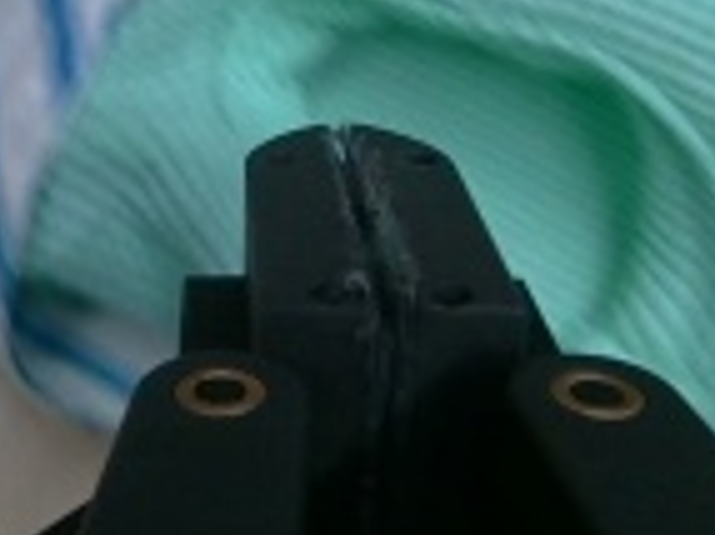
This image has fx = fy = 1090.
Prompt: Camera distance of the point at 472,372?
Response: roughly 78 mm

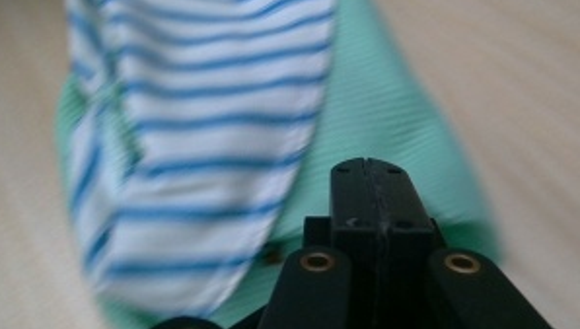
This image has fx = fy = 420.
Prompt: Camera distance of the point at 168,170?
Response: roughly 132 mm

